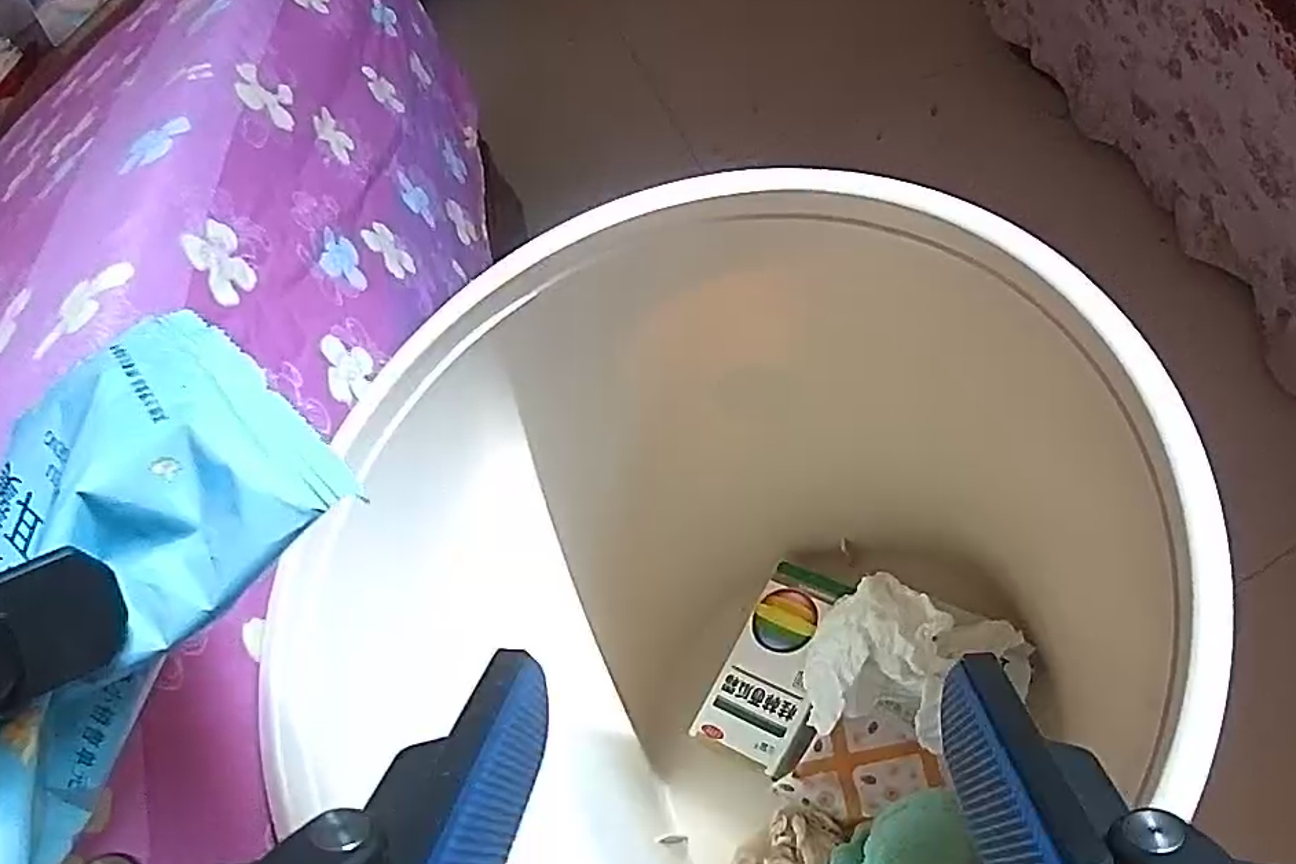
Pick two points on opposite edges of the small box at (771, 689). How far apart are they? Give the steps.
Actual span ≈ 9.9 cm
Edge pixels: (738, 753), (830, 579)
Apparent span = √((830 − 738)² + (753 − 579)²) = 197 px
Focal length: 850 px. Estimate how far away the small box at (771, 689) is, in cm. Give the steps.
Depth = focal length × actual span ÷ apparent span = 850 × 9.9 ÷ 197 = 42.7 cm
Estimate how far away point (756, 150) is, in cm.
83.8
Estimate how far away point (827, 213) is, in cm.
24.7
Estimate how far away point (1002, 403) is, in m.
0.252
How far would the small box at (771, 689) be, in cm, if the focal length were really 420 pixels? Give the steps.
Depth = focal length × actual span ÷ apparent span = 420 × 9.9 ÷ 197 = 21.1 cm
